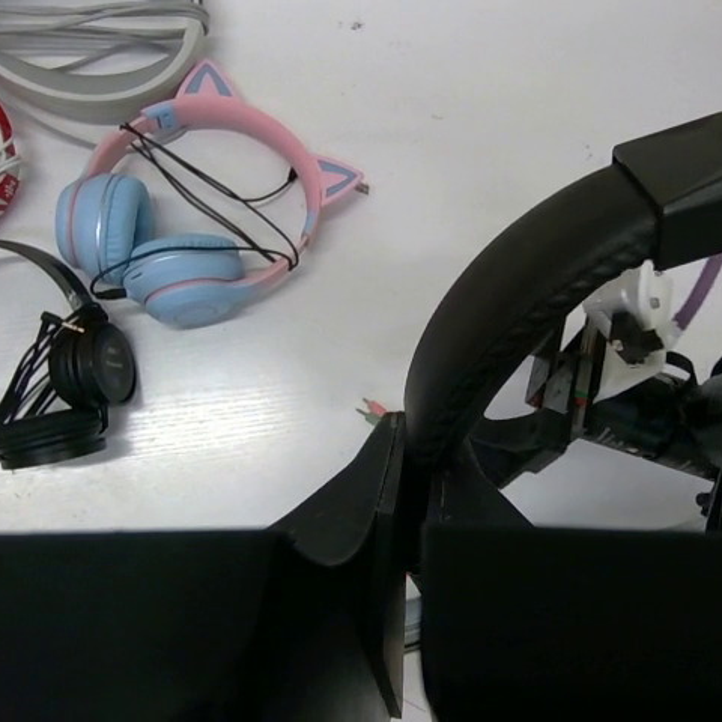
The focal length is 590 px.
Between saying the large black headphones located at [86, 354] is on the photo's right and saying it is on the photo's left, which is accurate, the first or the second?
the second

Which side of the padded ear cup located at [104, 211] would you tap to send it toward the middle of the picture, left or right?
left

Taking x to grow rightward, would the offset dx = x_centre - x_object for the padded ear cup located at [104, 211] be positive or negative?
positive

